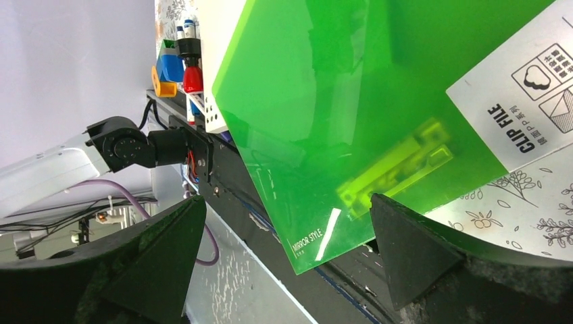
The straight-line distance between the gripper tips and the thin green folder is 10cm.
